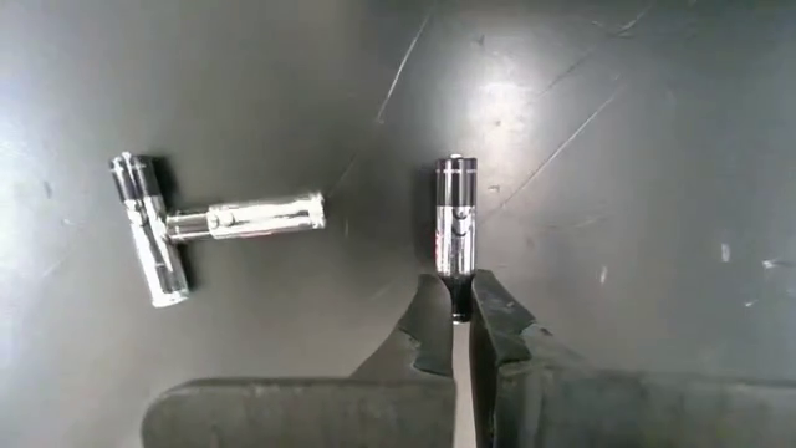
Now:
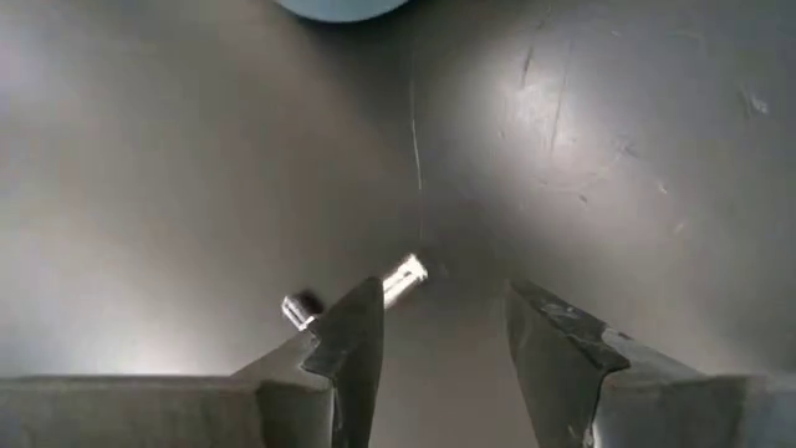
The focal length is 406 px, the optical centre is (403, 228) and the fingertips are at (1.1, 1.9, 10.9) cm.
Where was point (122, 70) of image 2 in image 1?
out of view
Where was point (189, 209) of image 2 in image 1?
out of view
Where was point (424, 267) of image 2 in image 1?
[324, 216]
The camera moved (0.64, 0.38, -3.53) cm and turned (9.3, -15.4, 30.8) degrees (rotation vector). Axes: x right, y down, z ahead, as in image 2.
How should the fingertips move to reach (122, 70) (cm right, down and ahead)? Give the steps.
Same point in image 1: out of view, so can't triangulate
Depth ≈ 18.3 cm
Right of the camera ≈ -12.8 cm
Down from the camera ≈ -7.2 cm
From the fingertips = (right, down, depth) − fingertips = (-12.8, -7.2, 18.3) − (1.1, 1.9, 10.9) = (-13.9, -9.1, 7.4) cm
Is that point where the fingertips would close? no
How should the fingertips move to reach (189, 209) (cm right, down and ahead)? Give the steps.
Same point in image 1: out of view, so can't triangulate
Depth ≈ 17.9 cm
Right of the camera = (x − centre x) × depth ÷ focal length = (189 − 403) × 17.9 ÷ 406 = -9.4 cm
Down from the camera = (y − centre y) × depth ÷ focal length = (209 − 228) × 17.9 ÷ 406 = -0.8 cm
From the fingertips = (right, down, depth) − fingertips = (-9.4, -0.8, 17.9) − (1.1, 1.9, 10.9) = (-10.5, -2.7, 7.0) cm
Is that point where the fingertips would close? no
